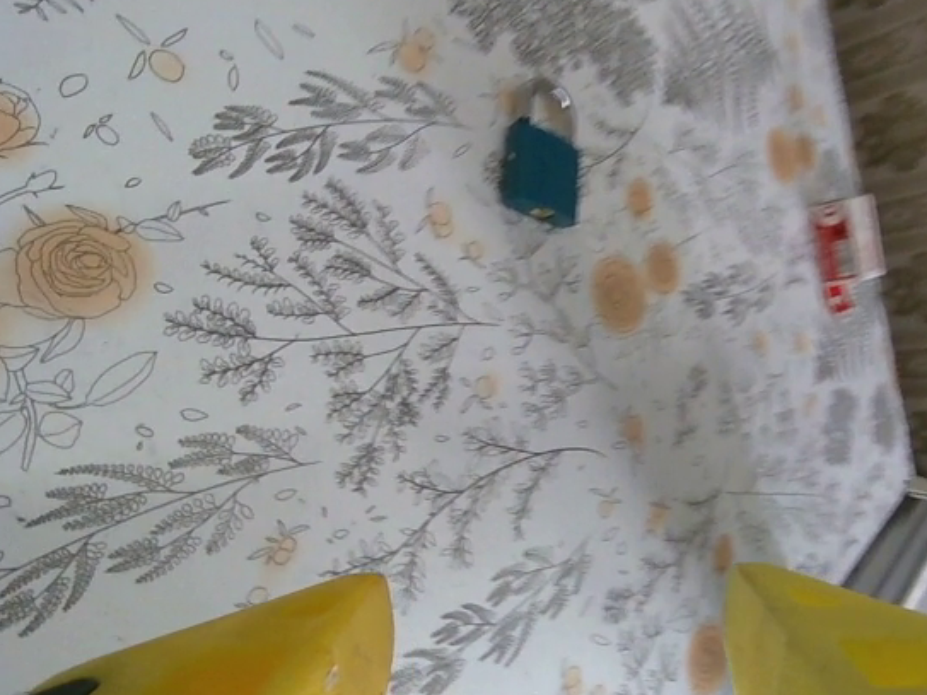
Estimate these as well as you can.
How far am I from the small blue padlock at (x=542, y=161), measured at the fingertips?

The gap is 0.220 meters.

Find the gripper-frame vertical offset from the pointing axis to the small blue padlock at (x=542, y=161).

It's 0.024 meters up.

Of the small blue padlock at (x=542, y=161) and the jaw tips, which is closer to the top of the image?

The small blue padlock at (x=542, y=161) is closer to the top edge than the jaw tips.

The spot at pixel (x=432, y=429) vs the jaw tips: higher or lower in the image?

In the image, the spot at pixel (x=432, y=429) appears higher than the jaw tips.

